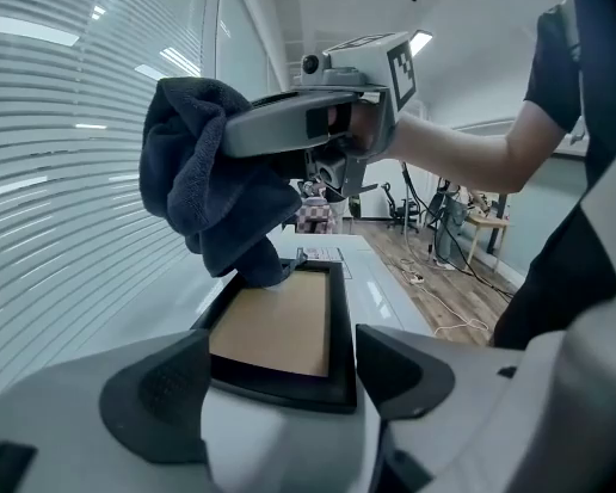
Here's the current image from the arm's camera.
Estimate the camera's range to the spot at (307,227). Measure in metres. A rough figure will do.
roughly 1.90 metres
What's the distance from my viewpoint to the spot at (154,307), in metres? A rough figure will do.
roughly 0.14 metres
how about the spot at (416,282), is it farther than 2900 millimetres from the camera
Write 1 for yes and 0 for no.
0
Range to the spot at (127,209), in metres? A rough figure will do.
roughly 0.28 metres
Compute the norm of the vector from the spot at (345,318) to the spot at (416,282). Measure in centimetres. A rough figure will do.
roughly 229 centimetres
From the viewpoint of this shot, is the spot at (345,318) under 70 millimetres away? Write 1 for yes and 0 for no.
0
